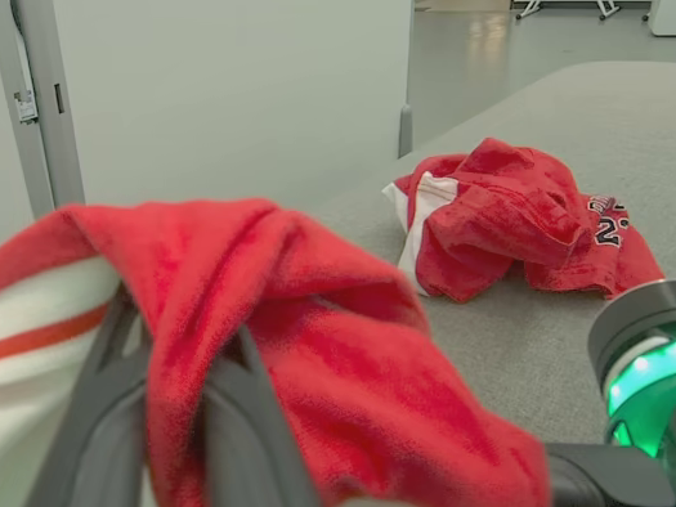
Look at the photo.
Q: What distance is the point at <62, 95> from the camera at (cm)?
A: 68.5 cm.
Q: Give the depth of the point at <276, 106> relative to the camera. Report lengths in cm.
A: 107.2 cm.
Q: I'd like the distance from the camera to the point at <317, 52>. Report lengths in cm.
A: 114.7 cm.
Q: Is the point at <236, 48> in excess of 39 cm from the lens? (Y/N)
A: Y.
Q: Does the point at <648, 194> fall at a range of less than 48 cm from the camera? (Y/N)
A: N.
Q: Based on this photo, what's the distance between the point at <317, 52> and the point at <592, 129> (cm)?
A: 47.7 cm.
